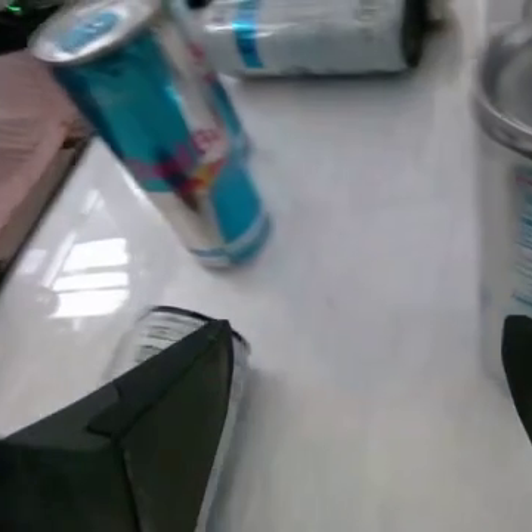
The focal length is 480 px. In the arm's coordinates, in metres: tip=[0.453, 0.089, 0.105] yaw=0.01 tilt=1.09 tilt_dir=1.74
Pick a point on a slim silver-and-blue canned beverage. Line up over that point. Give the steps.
Slim silver-and-blue canned beverage: pixel (111, 45)
Spot straight below the gripper: (423, 475)
Offset right in the picture: about -0.078 m
Offset up in the picture: about 0.112 m
Picture right, in the arm's axes = (cos(yaw), sin(yaw)) = (cos(0.01), sin(0.01)) = (1.000, 0.010)
Picture up, in the arm's axes = (-sin(yaw), cos(yaw)) = (-0.010, 1.000)
Move = offset right * picture right + offset up * picture up = -0.078 * (1.000, 0.010) + 0.112 * (-0.010, 1.000) = (-0.079, 0.111) m
Target = tip + move = (0.453, 0.089) + (-0.079, 0.111) = (0.374, 0.200) m
Length of the move = sqrt((-0.079)^2 + 0.111^2) = 0.136 m
Lined up already (within 0.02 m)? 0.136 >= 0.02, so no
